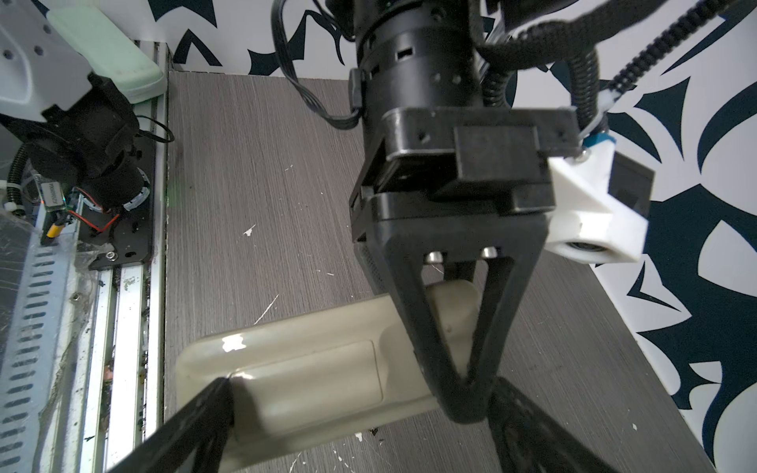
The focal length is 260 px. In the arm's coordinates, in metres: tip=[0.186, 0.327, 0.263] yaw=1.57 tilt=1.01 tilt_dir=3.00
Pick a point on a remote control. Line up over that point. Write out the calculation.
Remote control: at (286, 369)
Where the gripper would land: (354, 391)
Gap right in the image: about -0.025 m
Gap up in the image: about 0.006 m
Image right, in the arm's axes = (cos(yaw), sin(yaw)) = (cos(1.57), sin(1.57)) = (0.001, 1.000)
Image up, in the arm's axes = (-sin(yaw), cos(yaw)) = (-1.000, 0.001)
Move = gap right * image right + gap up * image up = -0.025 * (0.001, 1.000) + 0.006 * (-1.000, 0.001) = (-0.006, -0.025) m
Goal = tip + move = (0.186, 0.327) + (-0.006, -0.025) = (0.180, 0.302) m
Distance to move = sqrt((-0.006)^2 + (-0.025)^2) = 0.026 m
Lined up to begin with (within 0.02 m)? 0.026 >= 0.02, so no
